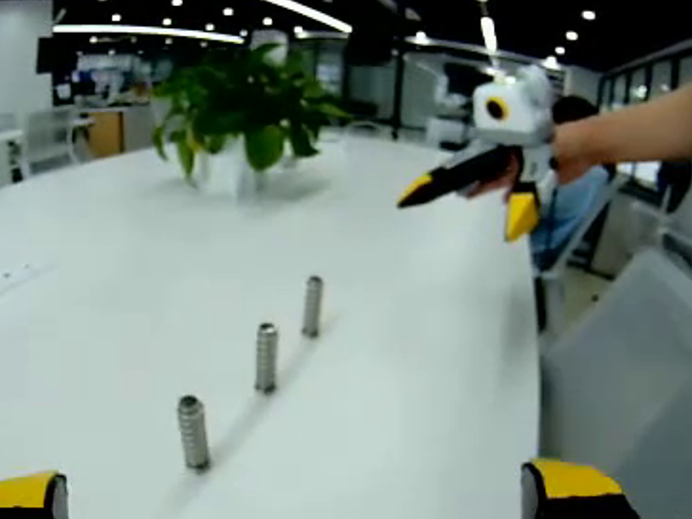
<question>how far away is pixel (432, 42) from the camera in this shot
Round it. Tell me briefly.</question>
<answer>In camera coordinates, pixel (432, 42) has a depth of 517 cm.</answer>
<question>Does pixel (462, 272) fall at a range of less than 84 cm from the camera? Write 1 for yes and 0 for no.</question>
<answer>1</answer>
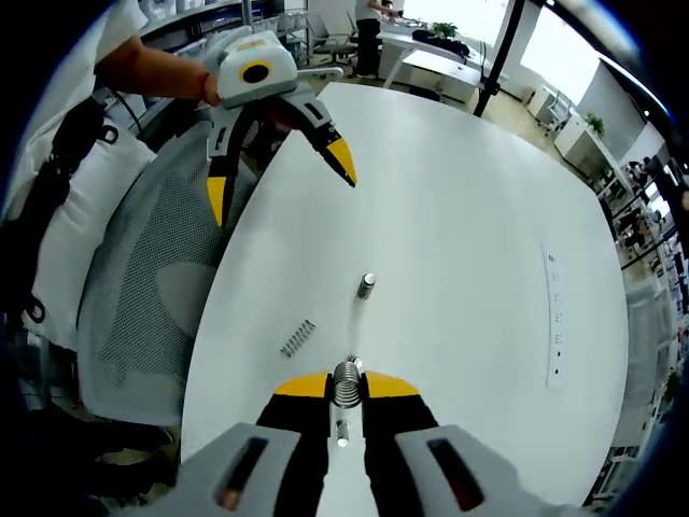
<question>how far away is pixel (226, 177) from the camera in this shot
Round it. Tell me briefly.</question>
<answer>In camera coordinates, pixel (226, 177) has a depth of 18 cm.</answer>
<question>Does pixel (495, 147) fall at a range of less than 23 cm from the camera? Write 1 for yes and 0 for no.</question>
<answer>0</answer>
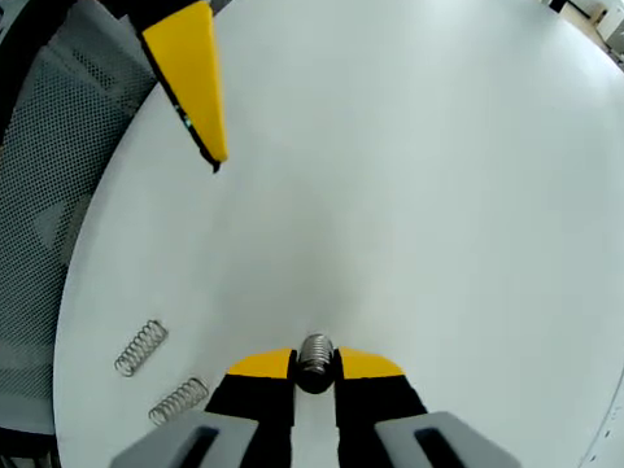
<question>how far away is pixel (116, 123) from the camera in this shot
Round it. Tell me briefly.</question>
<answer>In camera coordinates, pixel (116, 123) has a depth of 19 cm.</answer>
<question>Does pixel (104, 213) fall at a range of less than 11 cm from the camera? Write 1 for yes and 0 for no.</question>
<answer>0</answer>
